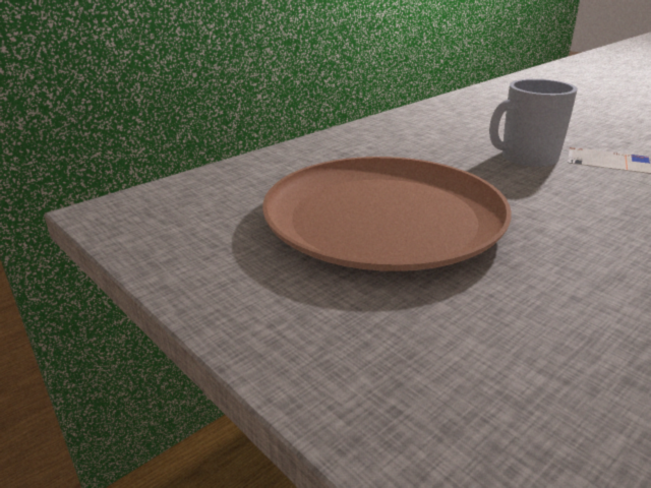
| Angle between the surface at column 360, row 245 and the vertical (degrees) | 90 |
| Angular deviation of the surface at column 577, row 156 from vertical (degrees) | 90 |
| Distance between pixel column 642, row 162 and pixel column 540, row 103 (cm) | 15.1 |
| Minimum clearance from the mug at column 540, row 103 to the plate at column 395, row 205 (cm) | 7.7 |
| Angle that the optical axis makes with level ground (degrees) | 30 |
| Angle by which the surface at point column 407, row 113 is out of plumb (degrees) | 90 |
